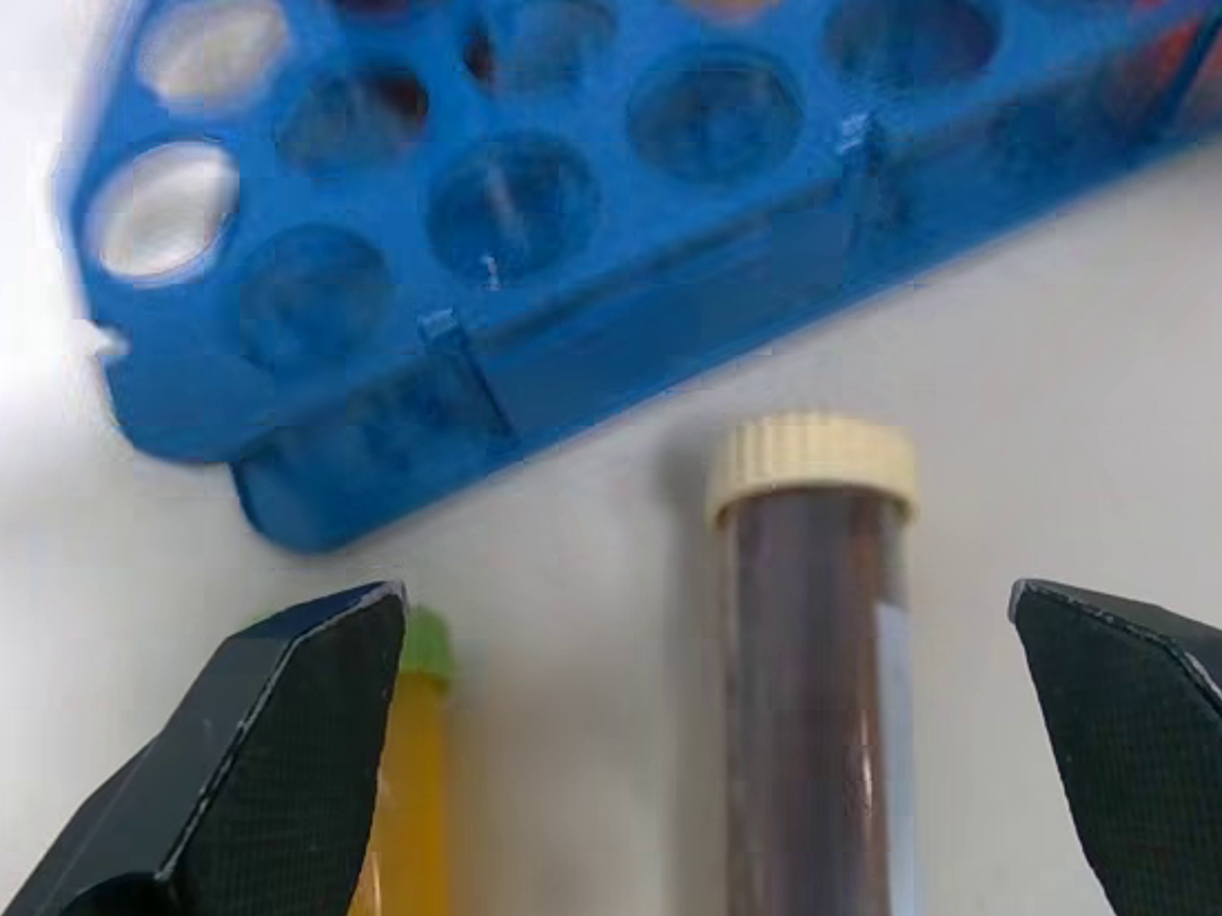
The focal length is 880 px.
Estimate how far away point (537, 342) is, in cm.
14.1
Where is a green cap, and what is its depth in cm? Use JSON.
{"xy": [424, 637], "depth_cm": 14.7}
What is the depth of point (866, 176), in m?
0.14
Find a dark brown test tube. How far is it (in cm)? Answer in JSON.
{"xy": [815, 489], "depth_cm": 13.1}
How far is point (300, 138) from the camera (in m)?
0.15
